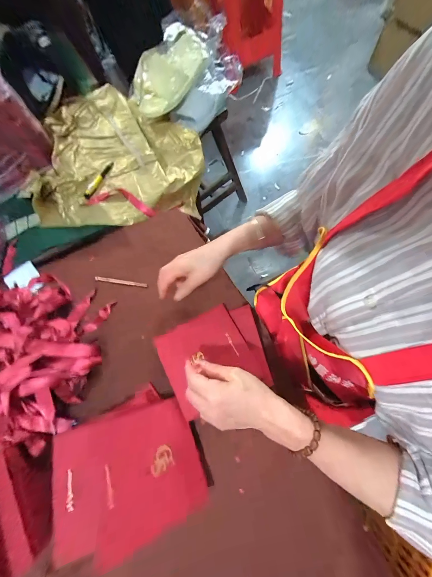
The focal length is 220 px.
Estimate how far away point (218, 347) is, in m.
0.359
